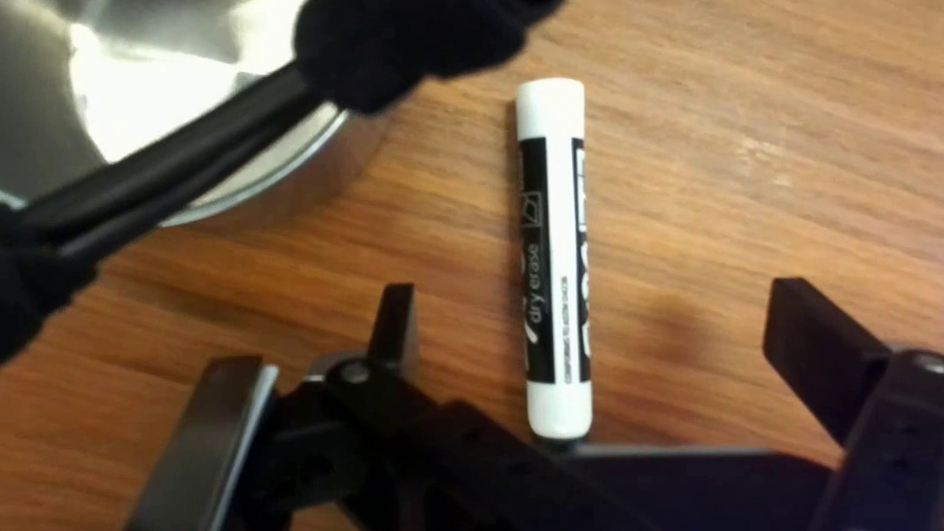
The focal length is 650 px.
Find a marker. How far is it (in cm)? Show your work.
Pixel: (557, 246)
Opposite edges: (523, 261), (587, 259)
Apparent size = √((587 − 523)² + (261 − 259)²) = 64 px
Actual size ≈ 1.8 cm
Distance from the camera = focal length × actual size / apparent size = 650 × 1.8 / 64 = 18.3 cm
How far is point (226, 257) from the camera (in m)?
0.19
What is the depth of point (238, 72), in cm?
18.9
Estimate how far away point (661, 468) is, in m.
0.09
